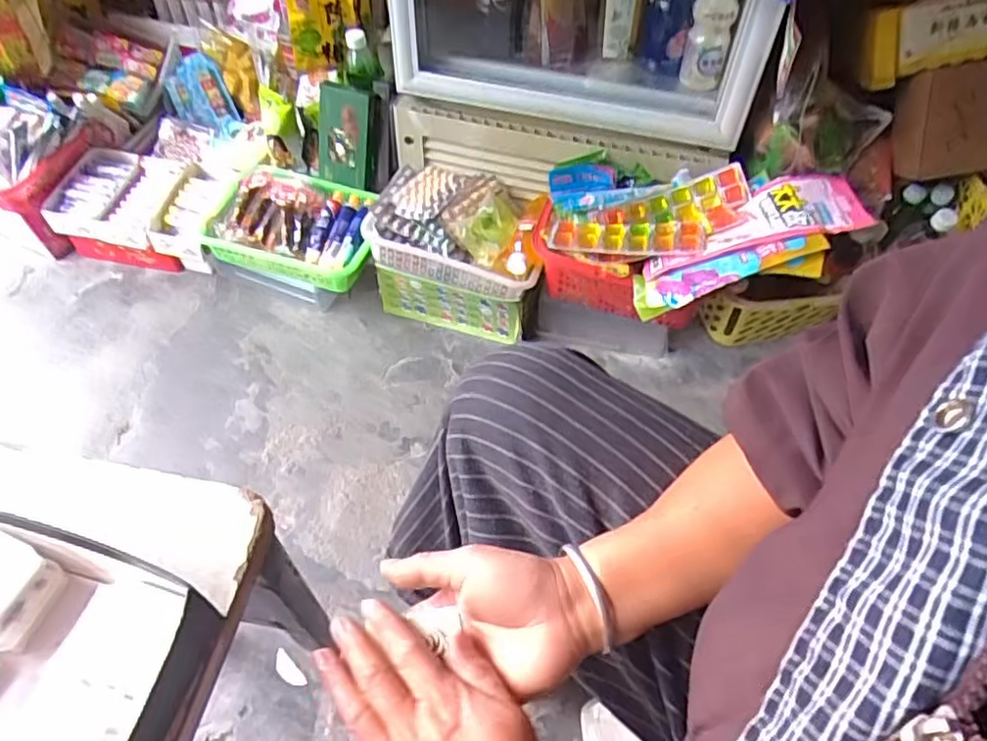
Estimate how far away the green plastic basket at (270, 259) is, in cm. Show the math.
Edges: (209, 217), (368, 260)
Actual span: about 27.4 cm
Span in the image = sqrt((368 - 209)^2 + (260 - 217)^2) = 165 px
Focal length: about 670 px
Distance from the camera = focal length * actual span / span in the image = 670 * 27.4 / 165 = 111.3 cm
